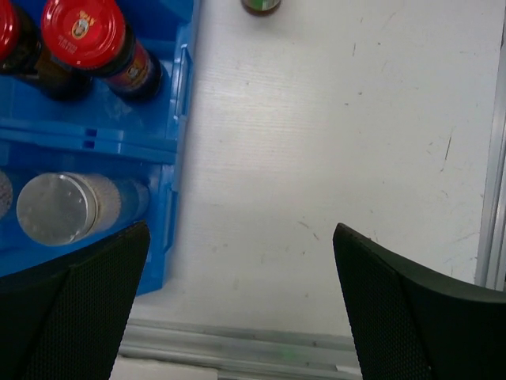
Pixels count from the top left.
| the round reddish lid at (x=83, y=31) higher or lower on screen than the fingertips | higher |
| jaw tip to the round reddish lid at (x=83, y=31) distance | 0.223 m |
